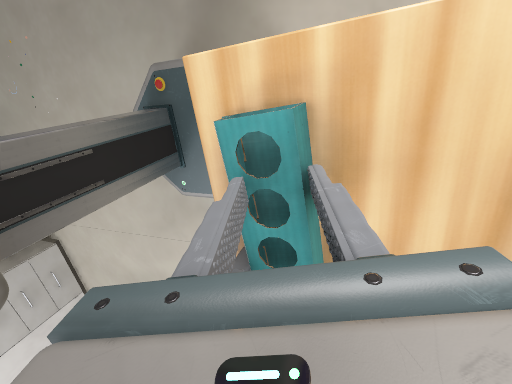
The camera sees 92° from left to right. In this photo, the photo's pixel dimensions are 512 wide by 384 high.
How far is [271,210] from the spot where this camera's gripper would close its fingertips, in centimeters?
5.7

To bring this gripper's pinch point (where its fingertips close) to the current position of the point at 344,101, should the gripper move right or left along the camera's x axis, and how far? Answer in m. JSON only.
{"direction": "right", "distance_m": 0.051}

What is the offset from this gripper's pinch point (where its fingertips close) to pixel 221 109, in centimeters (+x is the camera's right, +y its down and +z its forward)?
(-5.1, -7.2, 2.7)

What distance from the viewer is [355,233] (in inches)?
4.08

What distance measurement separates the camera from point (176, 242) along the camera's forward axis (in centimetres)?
170.5

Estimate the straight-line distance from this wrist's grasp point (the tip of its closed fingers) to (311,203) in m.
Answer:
0.037

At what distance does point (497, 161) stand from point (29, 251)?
307.6 cm

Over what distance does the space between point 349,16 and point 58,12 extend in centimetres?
144.6

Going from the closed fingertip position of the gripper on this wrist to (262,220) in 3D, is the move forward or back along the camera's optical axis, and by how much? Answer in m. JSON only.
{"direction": "forward", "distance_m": 0.061}

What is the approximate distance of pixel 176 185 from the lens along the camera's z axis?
1115 mm

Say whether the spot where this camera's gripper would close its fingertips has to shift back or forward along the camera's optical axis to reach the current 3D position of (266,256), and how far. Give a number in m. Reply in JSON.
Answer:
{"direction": "forward", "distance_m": 0.084}

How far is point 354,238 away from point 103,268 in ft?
8.819

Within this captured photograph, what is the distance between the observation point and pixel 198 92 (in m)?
0.236

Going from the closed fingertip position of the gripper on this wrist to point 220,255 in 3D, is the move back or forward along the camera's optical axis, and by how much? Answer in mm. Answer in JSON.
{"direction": "back", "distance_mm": 89}

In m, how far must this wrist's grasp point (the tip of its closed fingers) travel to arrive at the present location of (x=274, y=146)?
0.041

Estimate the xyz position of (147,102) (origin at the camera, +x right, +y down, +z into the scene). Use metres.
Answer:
(-0.433, -0.357, 0.983)

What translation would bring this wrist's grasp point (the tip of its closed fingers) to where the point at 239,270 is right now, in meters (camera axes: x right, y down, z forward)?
(-0.034, 0.085, 0.040)

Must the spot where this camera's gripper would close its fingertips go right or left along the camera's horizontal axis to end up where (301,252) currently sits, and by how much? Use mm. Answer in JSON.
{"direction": "right", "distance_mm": 24}

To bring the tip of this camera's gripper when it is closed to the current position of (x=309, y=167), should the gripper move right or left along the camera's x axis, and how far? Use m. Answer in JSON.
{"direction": "right", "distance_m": 0.024}

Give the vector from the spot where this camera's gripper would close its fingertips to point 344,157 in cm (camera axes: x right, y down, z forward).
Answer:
(5.8, -2.3, 0.3)
